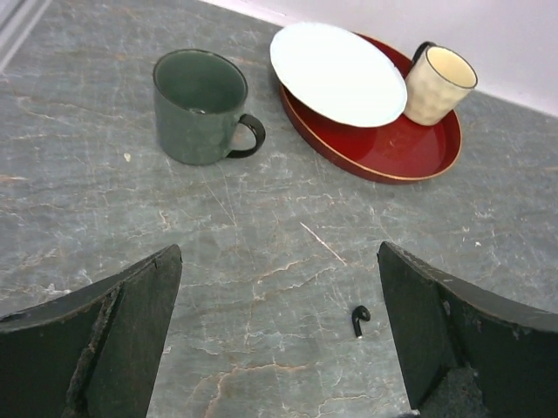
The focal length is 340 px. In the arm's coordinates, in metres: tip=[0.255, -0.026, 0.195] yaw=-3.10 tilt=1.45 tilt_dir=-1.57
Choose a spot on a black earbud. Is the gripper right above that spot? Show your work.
Black earbud: pixel (361, 313)
Spot straight below the gripper: (220, 340)
Error right in the picture ≈ 0.137 m
Error up in the picture ≈ 0.032 m
Picture right, in the arm's axes = (cos(yaw), sin(yaw)) = (cos(-3.10), sin(-3.10)) = (-0.999, -0.042)
Picture up, in the arm's axes = (-sin(yaw), cos(yaw)) = (0.042, -0.999)
Move = error right · picture right + error up · picture up = 0.137 · (-0.999, -0.042) + 0.032 · (0.042, -0.999) = (-0.136, -0.038) m
Target = tip + move = (0.255, -0.026) + (-0.136, -0.038) = (0.119, -0.064) m
Length of the move = √((-0.136)² + (-0.038)²) = 0.141 m
Lined up (within 0.02 m)? 0.141 ≥ 0.02, so no
